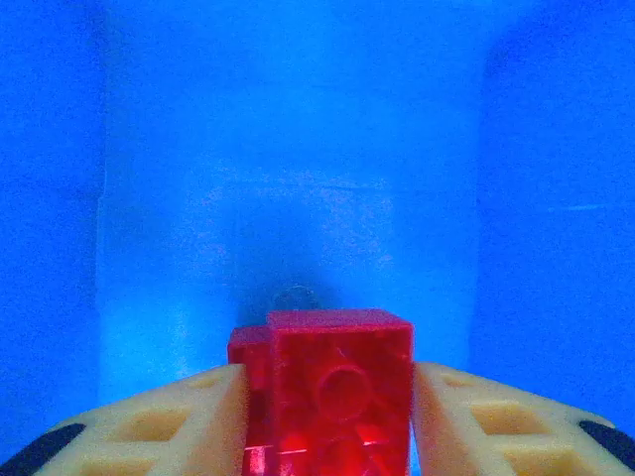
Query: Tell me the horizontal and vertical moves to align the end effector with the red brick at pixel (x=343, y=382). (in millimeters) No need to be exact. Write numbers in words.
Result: right: three millimetres and up: eight millimetres
